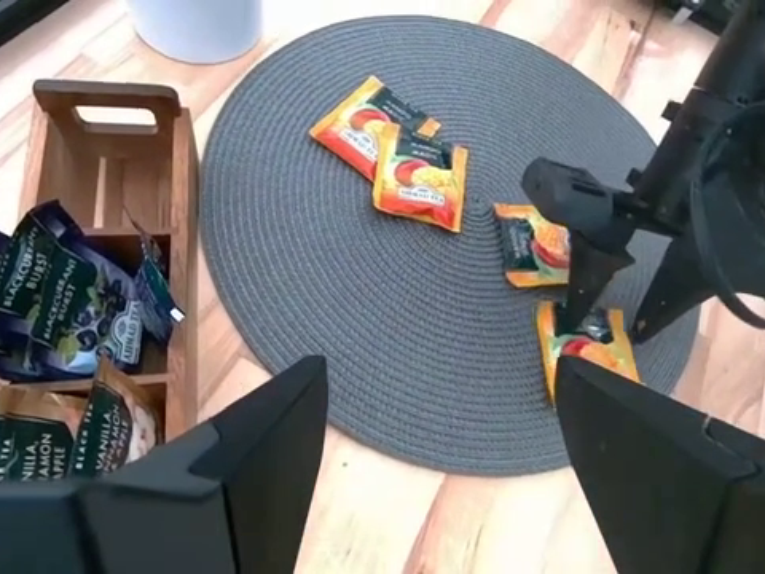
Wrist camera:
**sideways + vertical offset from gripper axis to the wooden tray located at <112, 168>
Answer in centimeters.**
left by 18.0; up by 2.1

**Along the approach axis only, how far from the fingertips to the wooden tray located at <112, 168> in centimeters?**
21.3

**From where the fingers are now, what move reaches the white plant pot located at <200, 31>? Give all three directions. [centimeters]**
left by 14.5; up by 10.3; forward by 28.9

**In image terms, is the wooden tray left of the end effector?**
yes

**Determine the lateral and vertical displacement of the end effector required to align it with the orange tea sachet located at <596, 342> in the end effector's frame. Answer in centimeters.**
right by 11.9; down by 9.0

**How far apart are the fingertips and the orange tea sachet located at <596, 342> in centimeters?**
25.6

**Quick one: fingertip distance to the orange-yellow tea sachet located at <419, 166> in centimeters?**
27.5

